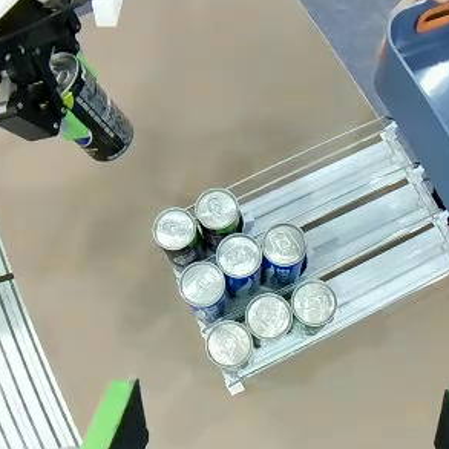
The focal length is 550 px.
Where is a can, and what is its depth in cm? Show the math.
Position in the image: (203, 282)
Opposite edges: (189, 303), (225, 277)
Apparent span = sqrt((225 - 189)^2 + (303 - 277)^2) = 44 px
True span ≈ 4.9 cm
Distance from the camera = focal length * true span / apparent span = 550 * 4.9 / 44 = 61.2 cm
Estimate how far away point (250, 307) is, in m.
0.600
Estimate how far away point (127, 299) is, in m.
0.741
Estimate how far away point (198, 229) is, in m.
0.650
